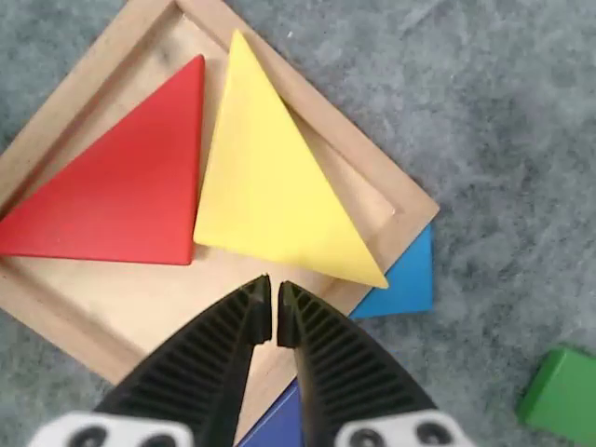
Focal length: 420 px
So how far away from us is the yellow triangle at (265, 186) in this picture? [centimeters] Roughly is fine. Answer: 14 cm or so.
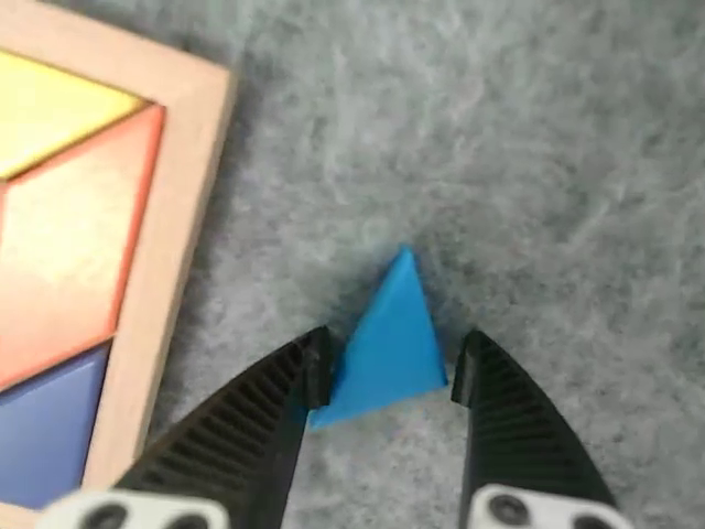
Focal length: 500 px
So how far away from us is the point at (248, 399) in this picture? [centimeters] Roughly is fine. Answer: 10 cm or so.
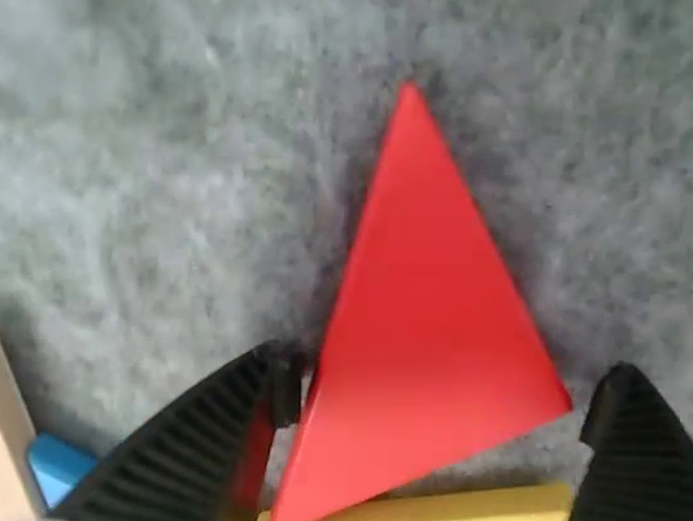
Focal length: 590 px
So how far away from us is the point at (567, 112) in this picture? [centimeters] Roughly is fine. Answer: 10 cm or so.
